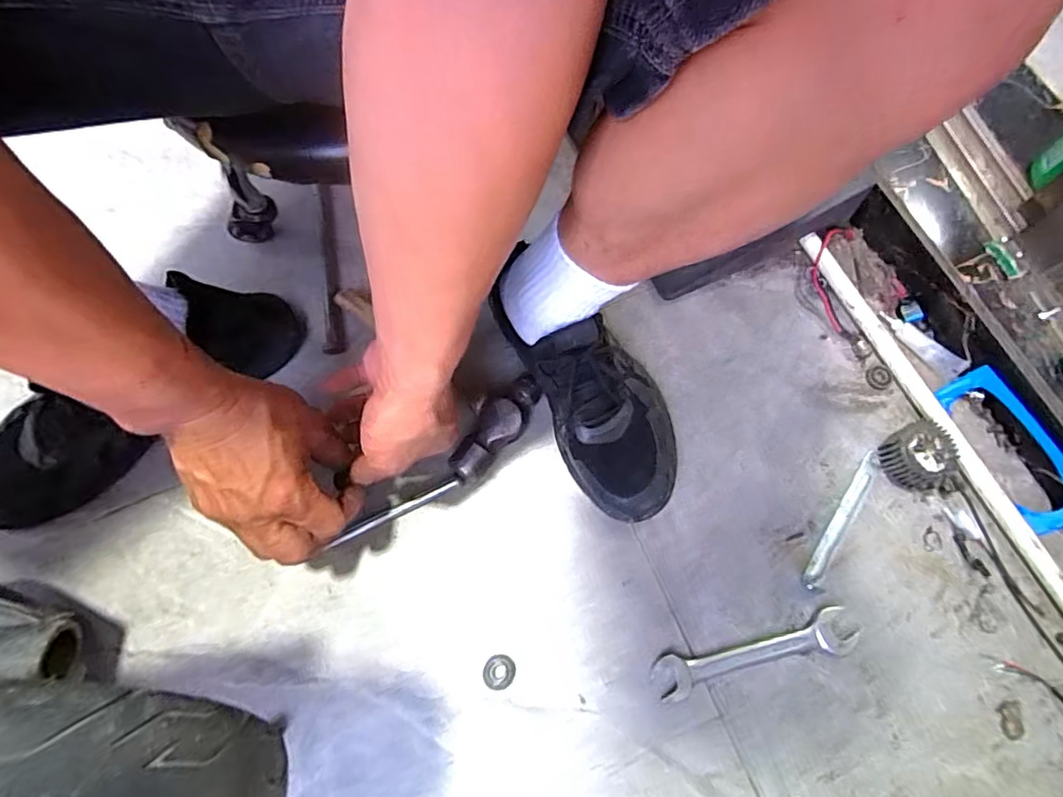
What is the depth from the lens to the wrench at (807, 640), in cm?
47.5
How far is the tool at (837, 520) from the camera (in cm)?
52.2
